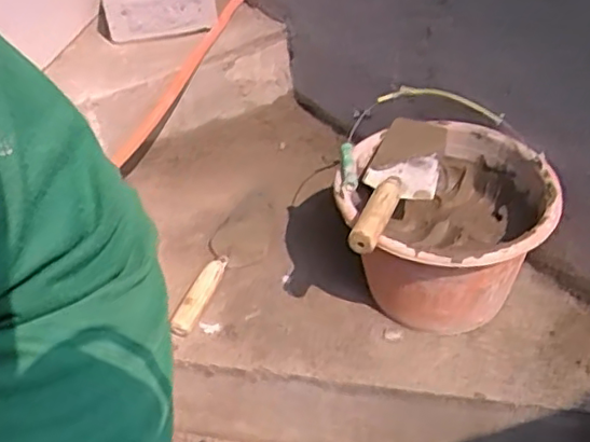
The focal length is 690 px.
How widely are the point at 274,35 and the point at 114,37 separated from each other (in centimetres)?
29.4

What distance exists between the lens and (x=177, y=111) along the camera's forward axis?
1250 millimetres

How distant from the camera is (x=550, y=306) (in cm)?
93.6

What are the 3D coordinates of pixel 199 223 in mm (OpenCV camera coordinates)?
(-159, 4, 1141)

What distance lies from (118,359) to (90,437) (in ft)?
0.10

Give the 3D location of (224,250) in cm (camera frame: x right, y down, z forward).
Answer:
(-10.9, 4.6, 107.4)

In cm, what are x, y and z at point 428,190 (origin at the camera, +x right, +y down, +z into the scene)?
(17.4, -4.0, 89.3)

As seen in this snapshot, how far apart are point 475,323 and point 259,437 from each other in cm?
36.0

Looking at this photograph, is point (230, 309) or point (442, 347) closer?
point (442, 347)

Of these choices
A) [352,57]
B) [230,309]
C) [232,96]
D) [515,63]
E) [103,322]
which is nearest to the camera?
[103,322]

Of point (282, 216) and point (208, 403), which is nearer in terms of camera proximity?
point (208, 403)

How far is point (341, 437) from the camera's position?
964 millimetres

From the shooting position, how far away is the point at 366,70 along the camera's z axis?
44.21 inches

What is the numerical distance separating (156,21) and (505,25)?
0.66 metres

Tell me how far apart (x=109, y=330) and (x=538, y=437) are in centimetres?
75.0

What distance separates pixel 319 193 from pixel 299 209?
4.3 centimetres

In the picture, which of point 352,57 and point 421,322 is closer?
point 421,322

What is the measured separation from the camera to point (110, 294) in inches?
10.19

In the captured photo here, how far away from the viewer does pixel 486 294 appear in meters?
0.85

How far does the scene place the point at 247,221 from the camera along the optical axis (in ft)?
3.58

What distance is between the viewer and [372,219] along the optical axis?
77.4cm

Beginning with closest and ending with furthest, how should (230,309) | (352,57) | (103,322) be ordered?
1. (103,322)
2. (230,309)
3. (352,57)

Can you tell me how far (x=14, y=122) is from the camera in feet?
0.76
